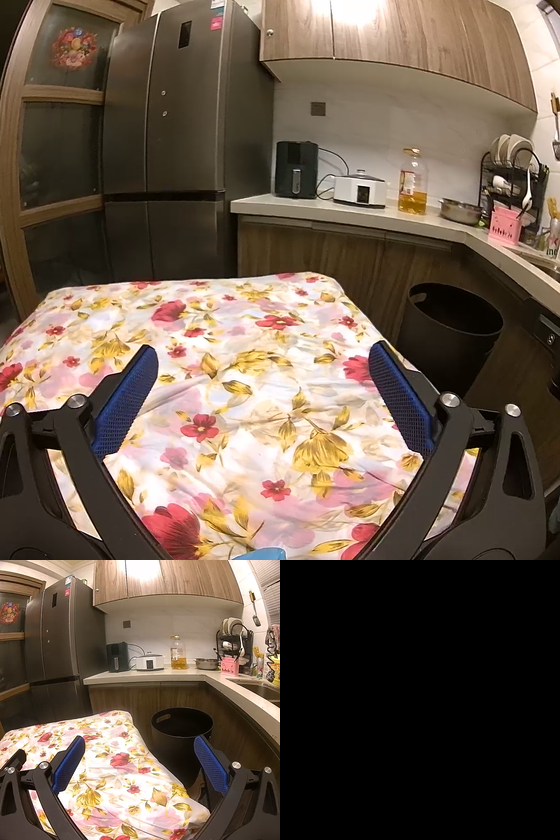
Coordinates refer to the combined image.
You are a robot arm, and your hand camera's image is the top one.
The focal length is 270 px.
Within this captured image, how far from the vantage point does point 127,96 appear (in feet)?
2.789

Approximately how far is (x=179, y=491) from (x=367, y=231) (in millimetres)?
982

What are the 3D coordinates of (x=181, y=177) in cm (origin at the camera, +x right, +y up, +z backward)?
(-38.8, 40.8, -93.7)

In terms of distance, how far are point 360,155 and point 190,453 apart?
5.058ft

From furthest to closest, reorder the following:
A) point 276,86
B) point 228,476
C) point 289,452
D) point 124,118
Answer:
point 276,86, point 124,118, point 289,452, point 228,476

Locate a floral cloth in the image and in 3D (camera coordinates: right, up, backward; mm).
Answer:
(224,367), at (-80, -126, -360)

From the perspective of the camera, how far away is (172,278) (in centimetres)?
113.6

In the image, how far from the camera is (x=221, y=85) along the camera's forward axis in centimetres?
77.5

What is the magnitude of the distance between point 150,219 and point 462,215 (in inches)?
60.02

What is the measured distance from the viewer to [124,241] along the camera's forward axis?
1.141 m

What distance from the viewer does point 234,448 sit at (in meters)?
0.244

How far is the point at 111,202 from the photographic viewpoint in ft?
3.562

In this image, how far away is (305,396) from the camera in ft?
1.059

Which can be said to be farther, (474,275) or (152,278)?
(152,278)

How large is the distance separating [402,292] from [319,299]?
22.51 inches

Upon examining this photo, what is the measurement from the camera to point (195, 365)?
35.4 cm

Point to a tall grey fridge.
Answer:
(176, 151)

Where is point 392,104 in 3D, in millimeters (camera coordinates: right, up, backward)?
(676, 1013, -1172)

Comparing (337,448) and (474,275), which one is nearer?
(337,448)
